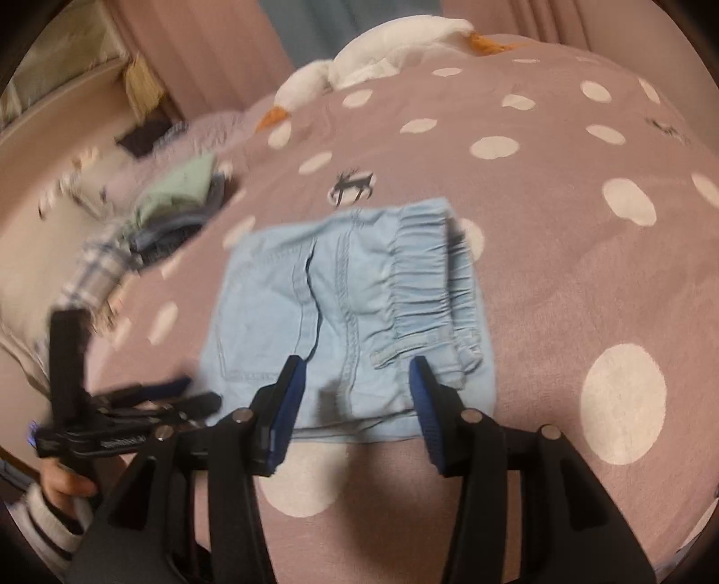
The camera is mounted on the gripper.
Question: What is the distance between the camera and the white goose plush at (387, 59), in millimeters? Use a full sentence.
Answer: The distance between the lens and the white goose plush at (387, 59) is 511 mm.

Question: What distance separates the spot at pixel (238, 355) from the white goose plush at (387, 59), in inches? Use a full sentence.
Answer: distance from the spot at pixel (238, 355) to the white goose plush at (387, 59) is roughly 29.0 in

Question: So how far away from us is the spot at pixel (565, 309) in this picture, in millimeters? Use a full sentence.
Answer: The spot at pixel (565, 309) sits 141 mm from the camera.

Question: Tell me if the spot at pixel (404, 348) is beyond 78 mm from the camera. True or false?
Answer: True

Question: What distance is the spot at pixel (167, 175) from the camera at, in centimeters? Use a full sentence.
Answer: Looking through the camera, the spot at pixel (167, 175) is about 47.2 cm away.

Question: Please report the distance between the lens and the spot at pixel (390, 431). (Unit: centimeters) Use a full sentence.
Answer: From the viewpoint of this photo, the spot at pixel (390, 431) is 14.0 cm away.

